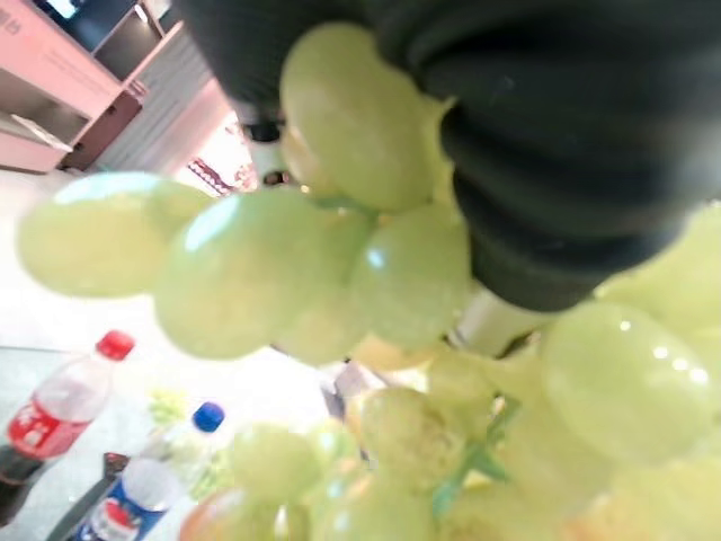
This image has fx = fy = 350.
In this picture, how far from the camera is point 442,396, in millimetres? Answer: 92 mm
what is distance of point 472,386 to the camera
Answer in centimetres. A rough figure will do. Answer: 9 cm
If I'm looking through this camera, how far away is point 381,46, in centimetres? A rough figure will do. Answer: 6 cm
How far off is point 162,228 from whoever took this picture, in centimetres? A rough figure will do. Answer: 7 cm
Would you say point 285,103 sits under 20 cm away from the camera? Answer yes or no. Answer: yes
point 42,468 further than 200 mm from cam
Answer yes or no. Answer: yes
